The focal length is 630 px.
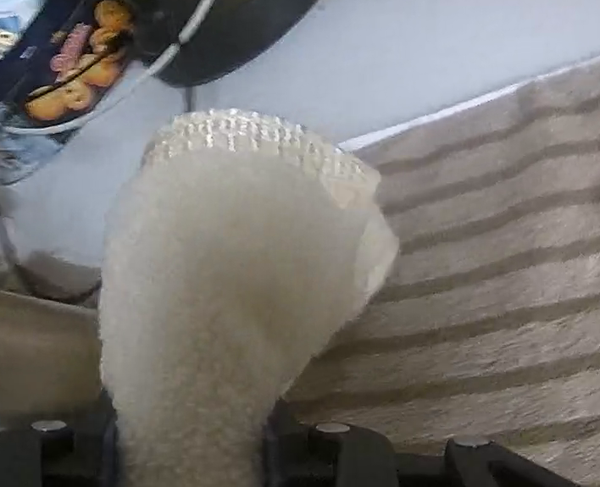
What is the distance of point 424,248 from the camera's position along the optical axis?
20.2 cm

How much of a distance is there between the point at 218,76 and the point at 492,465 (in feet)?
1.00

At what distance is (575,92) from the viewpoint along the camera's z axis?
195 mm

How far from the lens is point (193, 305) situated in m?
0.11

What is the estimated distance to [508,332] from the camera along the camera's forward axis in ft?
0.56

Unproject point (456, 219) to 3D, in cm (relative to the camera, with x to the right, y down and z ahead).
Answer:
(5.1, -0.8, 20.1)

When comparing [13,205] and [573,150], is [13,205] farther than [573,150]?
Yes

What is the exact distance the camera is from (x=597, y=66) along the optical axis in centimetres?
19.4

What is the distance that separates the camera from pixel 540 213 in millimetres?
182

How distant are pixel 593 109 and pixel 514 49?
0.05 metres

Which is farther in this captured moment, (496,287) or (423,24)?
(423,24)

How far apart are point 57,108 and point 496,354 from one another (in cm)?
36.9

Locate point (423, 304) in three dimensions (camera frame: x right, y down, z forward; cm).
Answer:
(3.8, 1.8, 19.2)

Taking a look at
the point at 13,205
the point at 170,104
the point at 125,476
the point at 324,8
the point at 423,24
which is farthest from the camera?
the point at 13,205

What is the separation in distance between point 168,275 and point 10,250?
0.32 meters

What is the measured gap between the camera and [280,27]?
33.1cm

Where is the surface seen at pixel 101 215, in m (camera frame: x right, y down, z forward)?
(-0.114, -0.016, 0.350)

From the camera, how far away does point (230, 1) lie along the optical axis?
33.1 centimetres

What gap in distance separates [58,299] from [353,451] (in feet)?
0.87

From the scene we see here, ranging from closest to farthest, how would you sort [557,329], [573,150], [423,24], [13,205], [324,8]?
[557,329] → [573,150] → [423,24] → [324,8] → [13,205]

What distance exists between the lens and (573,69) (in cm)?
20.1

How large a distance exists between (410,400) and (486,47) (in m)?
0.14

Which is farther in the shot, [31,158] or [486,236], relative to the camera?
[31,158]
